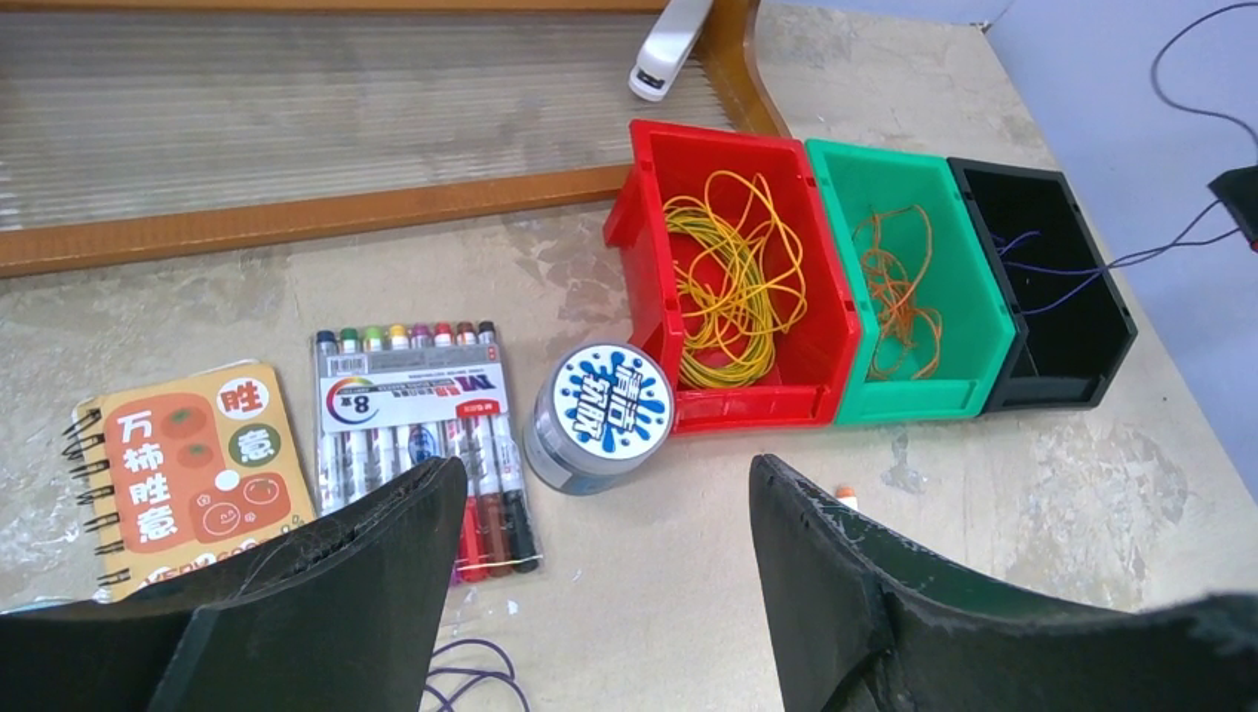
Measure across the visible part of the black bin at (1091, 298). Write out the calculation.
True size ≈ 18.2 cm
Edge pixels: (1032, 169), (1065, 407)
Size in the image = sqrt((1065 - 1032)^2 + (407 - 169)^2) = 240 px
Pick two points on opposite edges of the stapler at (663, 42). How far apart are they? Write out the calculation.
True size ≈ 3.3 cm
Edge pixels: (646, 34), (689, 55)
Size in the image = sqrt((689 - 646)^2 + (55 - 34)^2) = 48 px
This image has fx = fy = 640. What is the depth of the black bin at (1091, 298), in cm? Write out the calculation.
Distance from the camera = focal length * true size / size in the image = 640 * 18.2 / 240 = 48.5 cm
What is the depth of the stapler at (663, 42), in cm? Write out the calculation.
Distance from the camera = focal length * true size / size in the image = 640 * 3.3 / 48 = 44.0 cm
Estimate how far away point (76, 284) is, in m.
0.32
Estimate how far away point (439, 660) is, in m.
0.30
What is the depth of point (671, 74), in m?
0.45
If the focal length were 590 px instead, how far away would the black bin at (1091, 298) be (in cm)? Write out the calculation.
Distance from the camera = focal length * true size / size in the image = 590 * 18.2 / 240 = 44.7 cm
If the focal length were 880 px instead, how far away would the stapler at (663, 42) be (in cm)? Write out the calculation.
Distance from the camera = focal length * true size / size in the image = 880 * 3.3 / 48 = 60.5 cm
